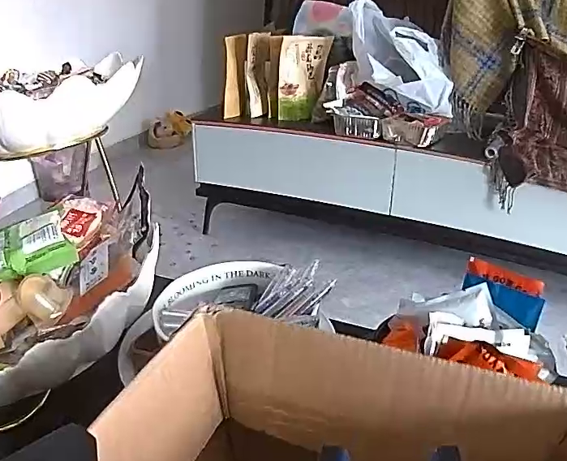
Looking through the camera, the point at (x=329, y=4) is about 1.58 metres away.
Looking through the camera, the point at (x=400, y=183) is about 1.32 metres away.
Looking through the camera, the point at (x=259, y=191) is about 1.54 metres away.
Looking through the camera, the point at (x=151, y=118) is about 2.96 metres away.
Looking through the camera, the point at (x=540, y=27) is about 1.15 metres away.
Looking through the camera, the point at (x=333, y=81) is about 1.40 metres away.
